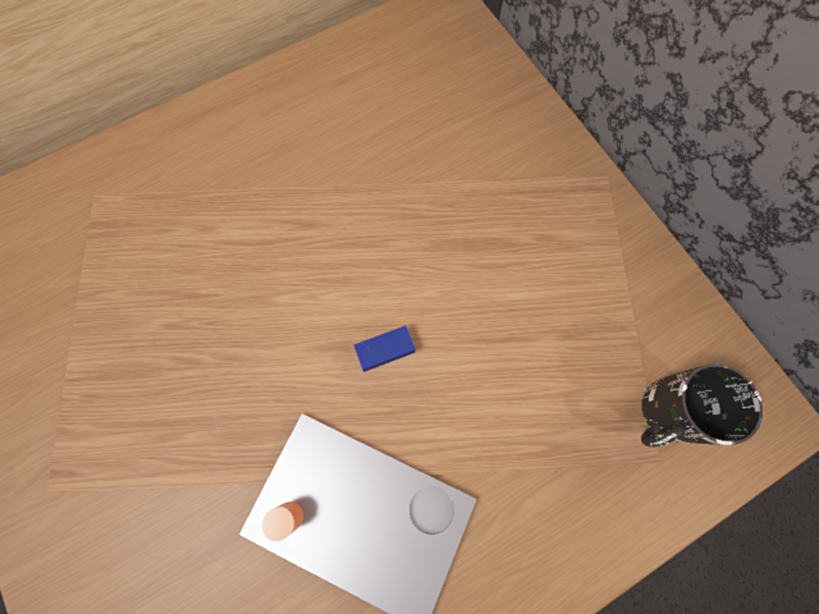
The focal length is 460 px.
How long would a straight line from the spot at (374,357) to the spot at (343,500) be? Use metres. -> 0.155
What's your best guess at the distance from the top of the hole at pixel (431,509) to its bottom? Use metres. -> 0.007
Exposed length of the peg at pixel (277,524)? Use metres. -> 0.042
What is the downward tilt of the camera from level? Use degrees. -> 74
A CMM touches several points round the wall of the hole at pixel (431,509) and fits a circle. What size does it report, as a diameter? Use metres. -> 0.048
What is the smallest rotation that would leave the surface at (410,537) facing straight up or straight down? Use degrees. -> 0
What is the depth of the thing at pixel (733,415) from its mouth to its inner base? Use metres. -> 0.080
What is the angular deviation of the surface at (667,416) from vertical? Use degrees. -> 2
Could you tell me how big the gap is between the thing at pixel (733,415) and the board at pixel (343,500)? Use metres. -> 0.182
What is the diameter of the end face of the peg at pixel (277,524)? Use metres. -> 0.031
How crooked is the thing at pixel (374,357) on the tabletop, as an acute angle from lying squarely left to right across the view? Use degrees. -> 21
